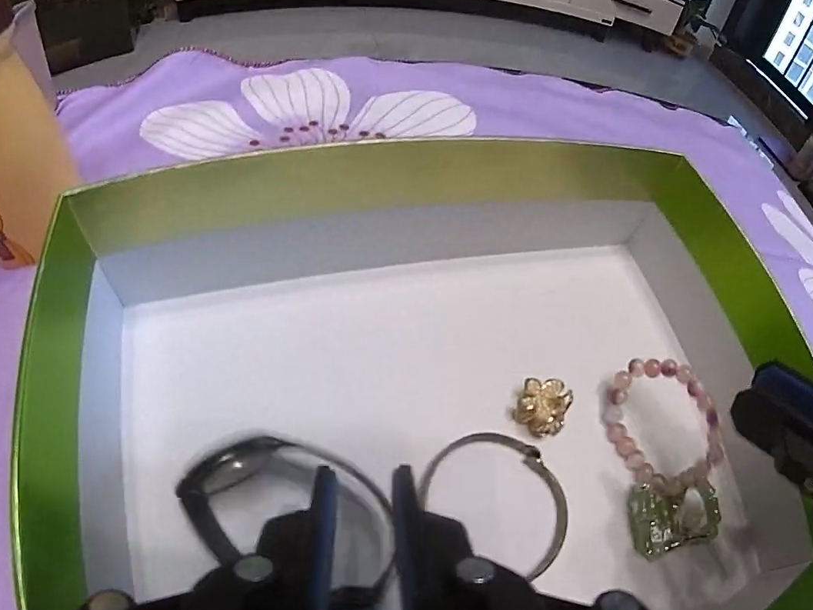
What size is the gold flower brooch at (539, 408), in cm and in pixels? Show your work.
Physical size ≈ 2.5 cm
Edge pixels: (529, 434), (553, 377)
Apparent size = √((553 − 529)² + (434 − 377)²) = 62 px
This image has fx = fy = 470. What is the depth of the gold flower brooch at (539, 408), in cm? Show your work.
Distance = focal length × physical size ÷ apparent size = 470 × 2.5 ÷ 62 = 19.0 cm
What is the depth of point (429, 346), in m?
0.198
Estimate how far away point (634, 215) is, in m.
0.216
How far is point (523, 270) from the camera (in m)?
0.222
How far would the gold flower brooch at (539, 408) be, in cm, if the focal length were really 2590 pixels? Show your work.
Distance = focal length × physical size ÷ apparent size = 2590 × 2.5 ÷ 62 = 104.4 cm
